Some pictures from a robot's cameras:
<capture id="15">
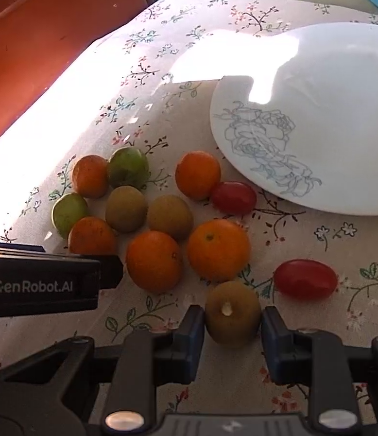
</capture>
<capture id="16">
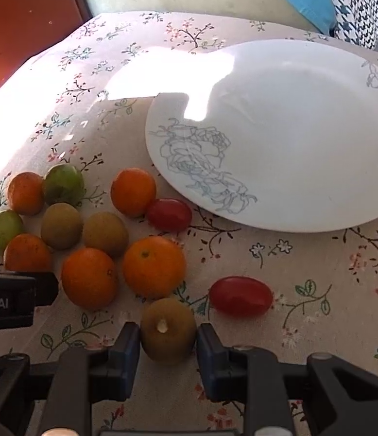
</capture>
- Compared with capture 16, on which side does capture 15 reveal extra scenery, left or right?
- Left
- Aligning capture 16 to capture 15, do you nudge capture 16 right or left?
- Right
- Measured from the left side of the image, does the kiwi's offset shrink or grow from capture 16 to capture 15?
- Grow
